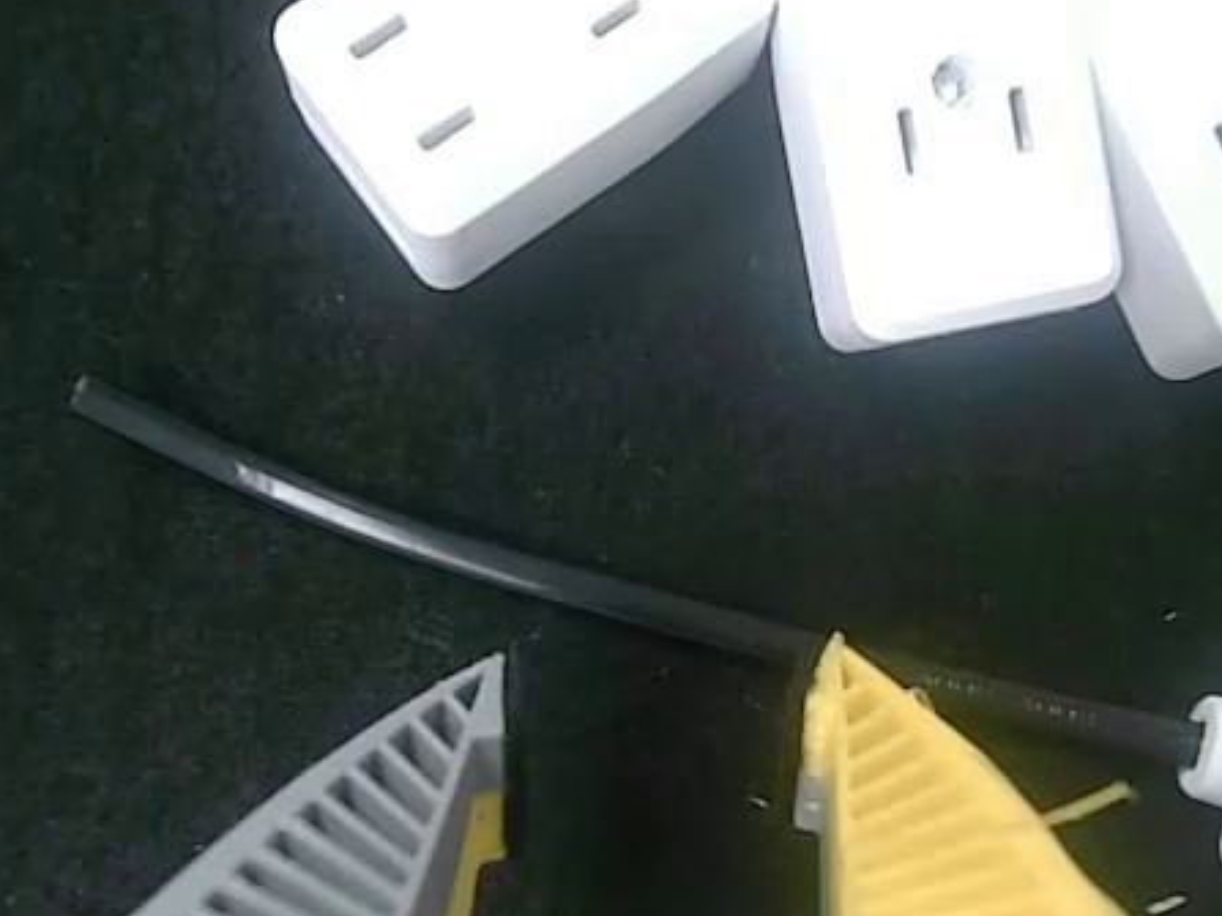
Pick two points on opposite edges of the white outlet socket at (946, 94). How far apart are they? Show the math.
Real size ≈ 3.1 cm
Edges: (784, 122), (1089, 71)
Apparent size = √((1089 − 784)² + (122 − 71)²) = 309 px
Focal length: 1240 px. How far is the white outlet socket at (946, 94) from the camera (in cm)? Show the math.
Distance from the camera = focal length × real size / apparent size = 1240 × 3.1 / 309 = 12.4 cm
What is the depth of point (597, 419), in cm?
14.5
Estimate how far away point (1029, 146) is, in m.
0.127
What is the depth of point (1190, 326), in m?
0.133
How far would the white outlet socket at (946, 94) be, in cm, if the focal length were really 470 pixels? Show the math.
Distance from the camera = focal length × real size / apparent size = 470 × 3.1 / 309 = 4.7 cm
